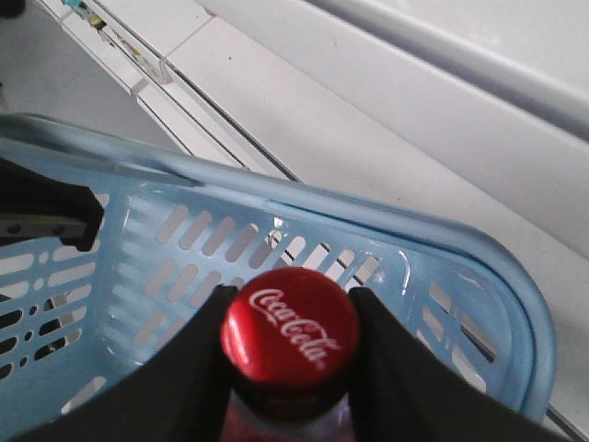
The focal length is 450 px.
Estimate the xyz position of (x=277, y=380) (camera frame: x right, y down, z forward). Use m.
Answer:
(-0.003, 0.029, 0.077)

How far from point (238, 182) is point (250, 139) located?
0.278 m

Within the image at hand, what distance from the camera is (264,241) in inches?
12.72

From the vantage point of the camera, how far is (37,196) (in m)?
0.184

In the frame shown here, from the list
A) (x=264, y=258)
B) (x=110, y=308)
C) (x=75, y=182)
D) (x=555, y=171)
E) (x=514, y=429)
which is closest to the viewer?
(x=514, y=429)

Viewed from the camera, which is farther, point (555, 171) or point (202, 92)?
point (202, 92)

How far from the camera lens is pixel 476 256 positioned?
0.142m

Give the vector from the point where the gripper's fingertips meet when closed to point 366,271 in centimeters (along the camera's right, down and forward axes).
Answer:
(4.7, 1.3, 18.4)

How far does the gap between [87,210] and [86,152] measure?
29mm

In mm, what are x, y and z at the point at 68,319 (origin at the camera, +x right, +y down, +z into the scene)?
(-172, 85, 346)

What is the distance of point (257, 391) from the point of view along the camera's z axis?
7.1cm

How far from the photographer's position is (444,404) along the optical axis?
0.068 meters

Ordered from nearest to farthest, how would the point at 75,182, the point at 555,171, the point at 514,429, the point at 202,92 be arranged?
the point at 514,429 < the point at 555,171 < the point at 75,182 < the point at 202,92

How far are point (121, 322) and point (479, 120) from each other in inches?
12.78

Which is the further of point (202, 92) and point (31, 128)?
point (202, 92)

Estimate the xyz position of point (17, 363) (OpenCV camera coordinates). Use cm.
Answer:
(-19.3, 10.9, 31.7)

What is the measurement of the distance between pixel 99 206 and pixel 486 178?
0.173m

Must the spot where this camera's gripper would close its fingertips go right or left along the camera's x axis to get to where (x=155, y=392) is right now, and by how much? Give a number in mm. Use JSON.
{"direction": "left", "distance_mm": 22}

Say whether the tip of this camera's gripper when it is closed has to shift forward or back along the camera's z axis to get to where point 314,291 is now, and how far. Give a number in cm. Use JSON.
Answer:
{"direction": "back", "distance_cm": 3.2}

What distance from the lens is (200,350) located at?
8.6 cm

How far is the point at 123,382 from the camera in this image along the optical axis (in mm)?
73

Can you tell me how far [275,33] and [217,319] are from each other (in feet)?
0.514

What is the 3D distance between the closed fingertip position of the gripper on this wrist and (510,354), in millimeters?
74

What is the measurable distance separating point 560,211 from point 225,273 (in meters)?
0.226

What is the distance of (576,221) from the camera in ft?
0.501

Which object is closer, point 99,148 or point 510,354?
point 510,354

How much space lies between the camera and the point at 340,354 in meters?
0.082
